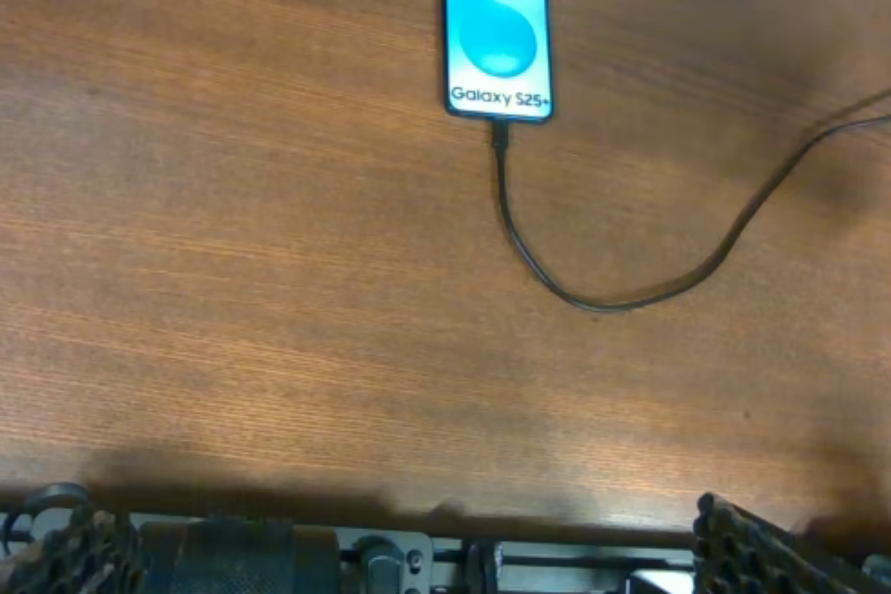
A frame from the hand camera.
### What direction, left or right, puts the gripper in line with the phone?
right

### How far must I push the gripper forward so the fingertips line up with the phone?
35.6 cm

